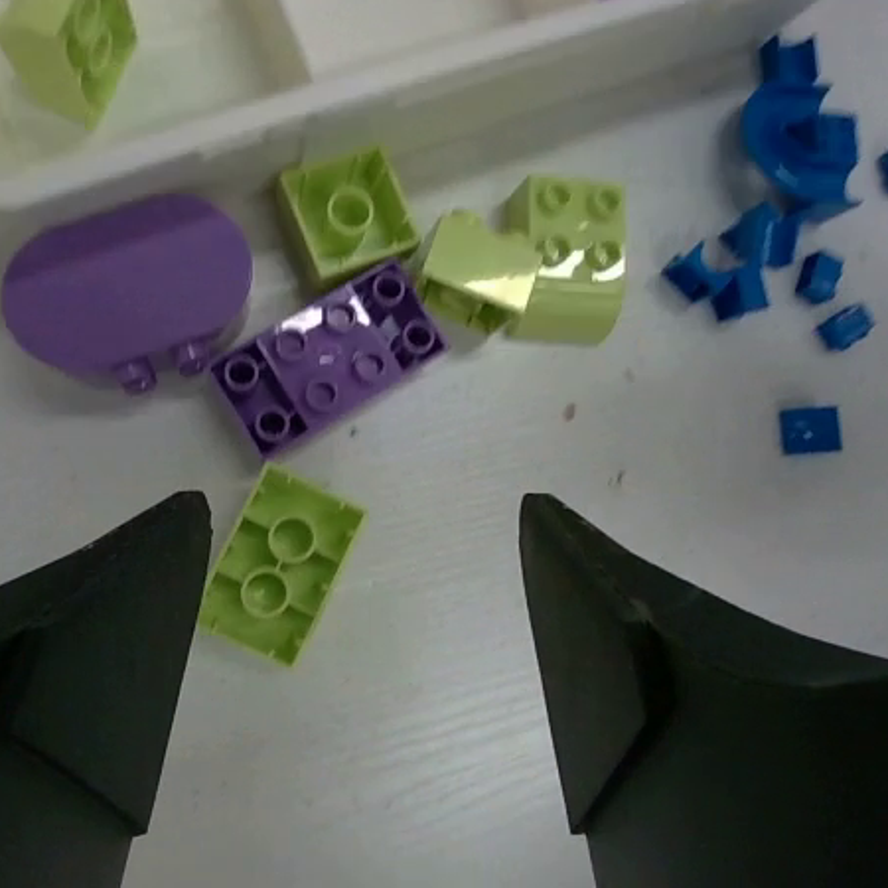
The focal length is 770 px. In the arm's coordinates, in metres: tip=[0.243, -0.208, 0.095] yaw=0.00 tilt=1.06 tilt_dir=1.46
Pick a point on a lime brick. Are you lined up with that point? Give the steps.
Lime brick: at (289, 547)
Where the gripper would land, going straight down: (336, 522)
Error right in the image ≈ -0.013 m
Error up in the image ≈ -0.007 m
Image right, in the arm's axes = (cos(yaw), sin(yaw)) = (cos(0.00), sin(0.00)) = (1.000, 0.000)
Image up, in the arm's axes = (-sin(yaw), cos(yaw)) = (0.000, 1.000)
Move = error right × image right + error up × image up = -0.013 × (1.000, 0.000) + (-0.007) × (0.000, 1.000) = (-0.013, -0.007) m
New position = tip + move = (0.243, -0.208) + (-0.013, -0.007) = (0.230, -0.215) m
Length of the move = √((-0.013)² + (-0.007)²) = 0.015 m
Lined up (within 0.02 m)? 0.015 < 0.02, so yes
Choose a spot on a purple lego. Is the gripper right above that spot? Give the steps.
Purple lego: at (332, 356)
Where the gripper would land, going straight down: (336, 522)
Error right in the image ≈ -0.002 m
Error up in the image ≈ 0.047 m
Image right, in the arm's axes = (cos(yaw), sin(yaw)) = (cos(0.00), sin(0.00)) = (1.000, 0.000)
Image up, in the arm's axes = (-sin(yaw), cos(yaw)) = (0.000, 1.000)
Move = error right × image right + error up × image up = -0.002 × (1.000, 0.000) + 0.047 × (0.000, 1.000) = (-0.002, 0.047) m
New position = tip + move = (0.243, -0.208) + (-0.002, 0.047) = (0.241, -0.161) m
Length of the move = √((-0.002)² + 0.047²) = 0.047 m
Lined up (within 0.02 m)? 0.047 ≥ 0.02, so no
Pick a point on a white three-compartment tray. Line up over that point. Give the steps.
White three-compartment tray: at (285, 50)
Where the gripper would land, going straight down: (336, 522)
Error right in the image ≈ -0.017 m
Error up in the image ≈ 0.135 m
Image right, in the arm's axes = (cos(yaw), sin(yaw)) = (cos(0.00), sin(0.00)) = (1.000, 0.000)
Image up, in the arm's axes = (-sin(yaw), cos(yaw)) = (0.000, 1.000)
Move = error right × image right + error up × image up = -0.017 × (1.000, 0.000) + 0.135 × (0.000, 1.000) = (-0.017, 0.135) m
New position = tip + move = (0.243, -0.208) + (-0.017, 0.135) = (0.226, -0.073) m
Length of the move = √((-0.017)² + 0.135²) = 0.136 m
Lined up already (within 0.02 m)? 0.136 ≥ 0.02, so no
